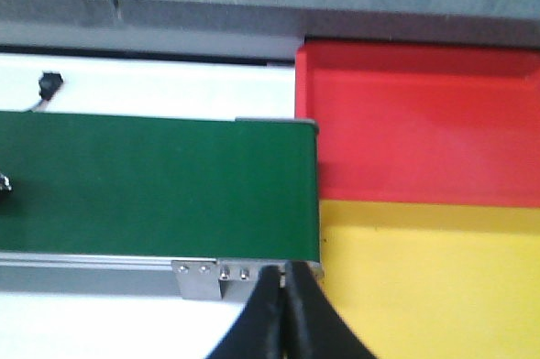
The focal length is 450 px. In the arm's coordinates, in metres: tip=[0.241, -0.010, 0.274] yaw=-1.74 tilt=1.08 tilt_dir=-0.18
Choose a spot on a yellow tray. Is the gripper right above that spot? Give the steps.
Yellow tray: pixel (450, 298)
Going straight down, the gripper lands: below the image
Offset right in the image ~ 0.143 m
Offset up in the image ~ 0.128 m
Image right, in the arm's axes = (cos(yaw), sin(yaw)) = (cos(-1.74), sin(-1.74)) = (-0.168, -0.986)
Image up, in the arm's axes = (-sin(yaw), cos(yaw)) = (0.986, -0.168)
Move = offset right * image right + offset up * image up = 0.143 * (-0.168, -0.986) + 0.128 * (0.986, -0.168) = (0.102, -0.163) m
Target = tip + move = (0.241, -0.010) + (0.102, -0.163) = (0.343, -0.173) m
Length of the move = sqrt(0.102**2 + (-0.163)**2) = 0.192 m
Lined up (within 0.02 m)? 0.192 >= 0.02, so no
